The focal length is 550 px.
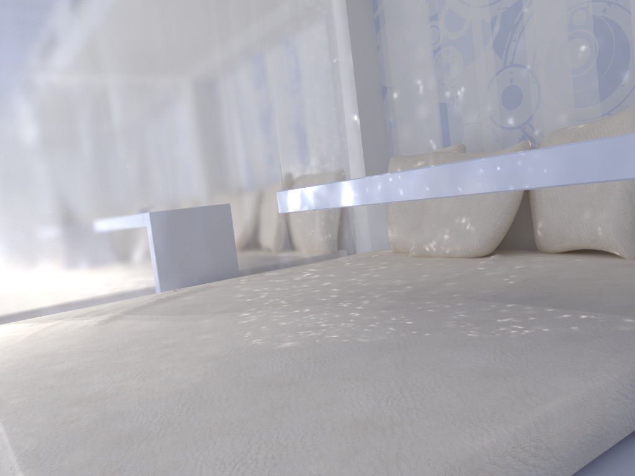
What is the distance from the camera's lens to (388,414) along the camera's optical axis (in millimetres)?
755

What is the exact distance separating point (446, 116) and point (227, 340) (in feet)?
6.51

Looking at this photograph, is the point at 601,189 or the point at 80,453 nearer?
the point at 80,453

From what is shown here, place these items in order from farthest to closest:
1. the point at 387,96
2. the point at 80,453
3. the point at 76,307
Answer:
the point at 387,96
the point at 76,307
the point at 80,453

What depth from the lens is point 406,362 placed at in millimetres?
974

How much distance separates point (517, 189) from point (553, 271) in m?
0.84

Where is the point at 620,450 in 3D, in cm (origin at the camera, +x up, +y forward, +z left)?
(-31, 79, -44)

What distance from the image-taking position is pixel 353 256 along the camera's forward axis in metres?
2.87

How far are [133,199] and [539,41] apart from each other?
1.91m

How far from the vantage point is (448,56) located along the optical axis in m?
2.79

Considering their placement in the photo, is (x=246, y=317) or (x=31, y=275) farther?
(x=31, y=275)

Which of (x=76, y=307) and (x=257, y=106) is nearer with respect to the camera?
(x=76, y=307)

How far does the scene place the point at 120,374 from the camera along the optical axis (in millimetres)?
1128

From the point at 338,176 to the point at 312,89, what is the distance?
19.7 inches

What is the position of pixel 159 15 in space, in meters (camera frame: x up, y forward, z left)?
(1.02, 2.53, 0.73)

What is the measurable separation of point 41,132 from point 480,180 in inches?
75.0

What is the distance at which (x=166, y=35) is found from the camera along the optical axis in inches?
100

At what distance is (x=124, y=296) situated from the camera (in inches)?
95.2

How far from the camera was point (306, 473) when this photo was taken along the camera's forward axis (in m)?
0.63

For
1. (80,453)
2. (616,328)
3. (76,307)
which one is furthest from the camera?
(76,307)

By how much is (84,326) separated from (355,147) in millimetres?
1926

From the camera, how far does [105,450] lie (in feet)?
2.51

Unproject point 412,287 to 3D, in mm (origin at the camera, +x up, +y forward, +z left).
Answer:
(-155, 1712, -296)
